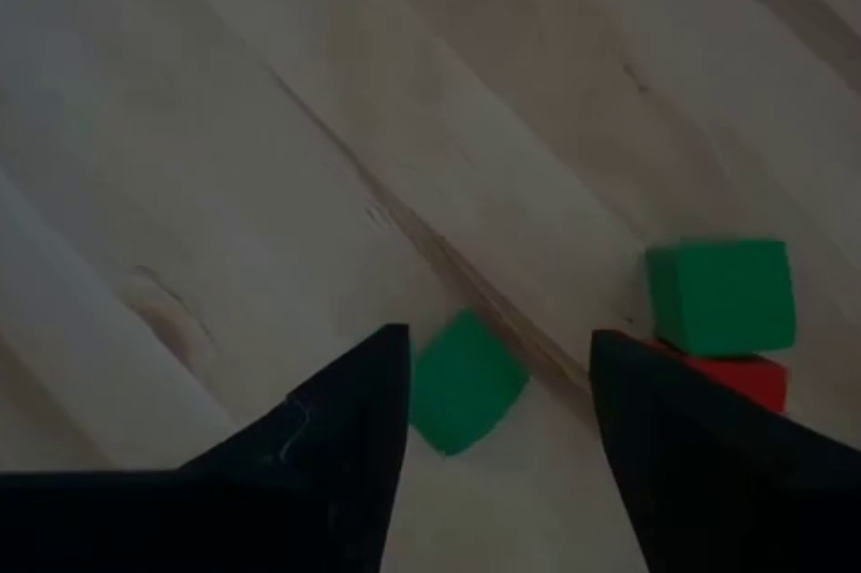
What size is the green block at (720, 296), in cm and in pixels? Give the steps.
Real span ≈ 3.7 cm
Opposite edges: (653, 306), (791, 287)
Span in pixels = √((791 − 653)² + (306 − 287)²) = 139 px
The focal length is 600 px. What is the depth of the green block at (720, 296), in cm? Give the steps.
Distance from the camera = focal length × real span ÷ span in pixels = 600 × 3.7 ÷ 139 = 16.0 cm
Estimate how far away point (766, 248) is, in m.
0.161
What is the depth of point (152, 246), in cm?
20.4
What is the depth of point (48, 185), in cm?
20.6
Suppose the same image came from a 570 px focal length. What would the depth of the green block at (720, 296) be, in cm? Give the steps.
Distance from the camera = focal length × real span ÷ span in pixels = 570 × 3.7 ÷ 139 = 15.2 cm
